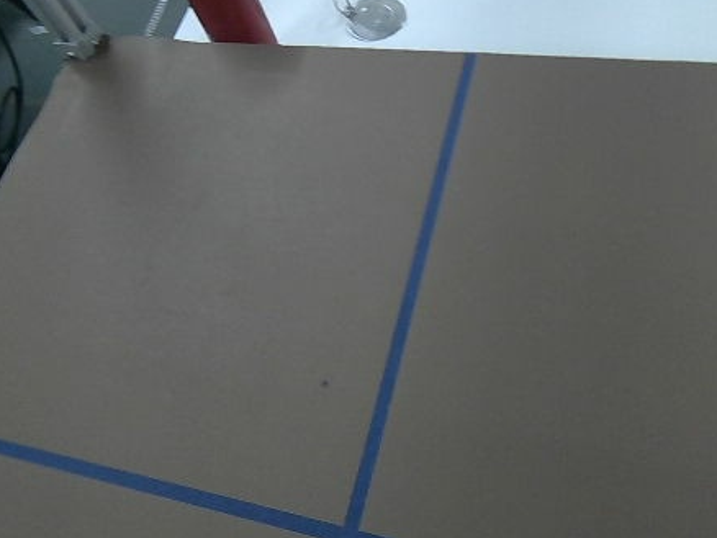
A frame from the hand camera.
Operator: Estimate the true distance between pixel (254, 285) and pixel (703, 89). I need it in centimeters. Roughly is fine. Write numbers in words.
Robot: Thirty-seven centimetres
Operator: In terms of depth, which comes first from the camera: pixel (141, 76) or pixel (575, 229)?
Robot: Pixel (575, 229)
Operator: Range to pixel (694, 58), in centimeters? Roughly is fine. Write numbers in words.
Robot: Seventy-one centimetres
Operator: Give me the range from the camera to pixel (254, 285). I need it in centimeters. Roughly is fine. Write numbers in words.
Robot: Fifty-eight centimetres
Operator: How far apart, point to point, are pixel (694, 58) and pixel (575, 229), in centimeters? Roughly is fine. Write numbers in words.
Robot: Thirty centimetres
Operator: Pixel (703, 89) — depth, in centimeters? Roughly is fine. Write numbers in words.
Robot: Fifty-six centimetres
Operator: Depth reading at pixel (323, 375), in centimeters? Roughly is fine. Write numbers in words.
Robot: Fifty-three centimetres
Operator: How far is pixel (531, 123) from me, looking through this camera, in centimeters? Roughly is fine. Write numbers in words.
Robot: Fifty-nine centimetres
